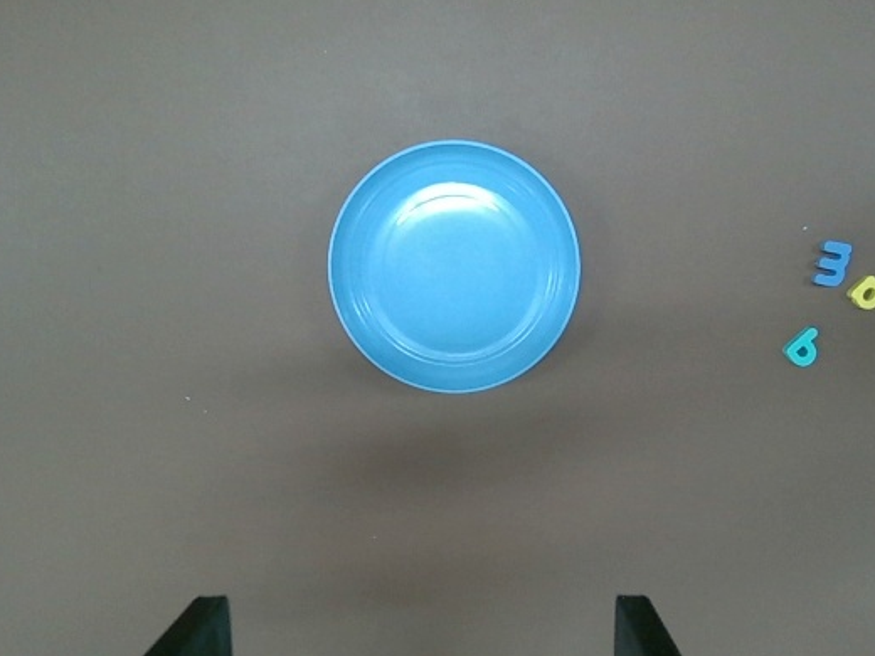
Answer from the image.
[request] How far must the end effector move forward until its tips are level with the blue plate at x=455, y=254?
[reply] 37.5 centimetres
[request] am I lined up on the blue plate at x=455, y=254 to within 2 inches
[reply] no
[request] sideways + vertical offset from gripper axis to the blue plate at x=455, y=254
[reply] 0.1 centimetres to the right, 11.8 centimetres up
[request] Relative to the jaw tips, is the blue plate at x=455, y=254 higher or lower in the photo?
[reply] higher
